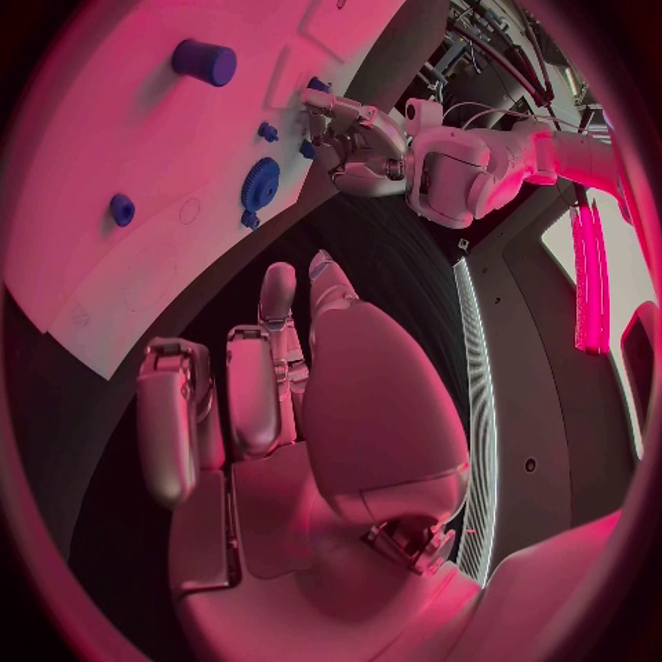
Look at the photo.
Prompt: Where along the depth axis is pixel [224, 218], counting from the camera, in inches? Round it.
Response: About 7 inches.

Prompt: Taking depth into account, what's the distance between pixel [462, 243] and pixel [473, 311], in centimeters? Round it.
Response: About 99 centimeters.

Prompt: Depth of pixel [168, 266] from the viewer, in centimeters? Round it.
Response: About 14 centimeters.

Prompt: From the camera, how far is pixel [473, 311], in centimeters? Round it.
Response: About 171 centimeters.

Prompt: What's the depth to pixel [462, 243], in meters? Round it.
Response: About 2.15 meters.

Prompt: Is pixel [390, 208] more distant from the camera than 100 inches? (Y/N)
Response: N.

